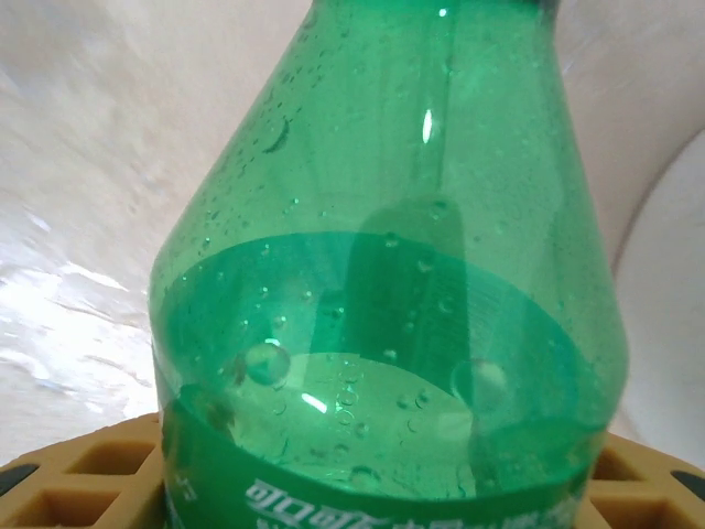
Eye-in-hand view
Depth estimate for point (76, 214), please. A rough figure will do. 6 inches
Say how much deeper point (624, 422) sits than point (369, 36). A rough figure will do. 2 inches
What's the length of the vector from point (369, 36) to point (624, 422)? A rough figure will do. 9 inches
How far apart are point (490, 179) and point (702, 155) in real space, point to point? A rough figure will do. 4 inches
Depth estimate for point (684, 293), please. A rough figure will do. 7 inches
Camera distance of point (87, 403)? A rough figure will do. 7 inches
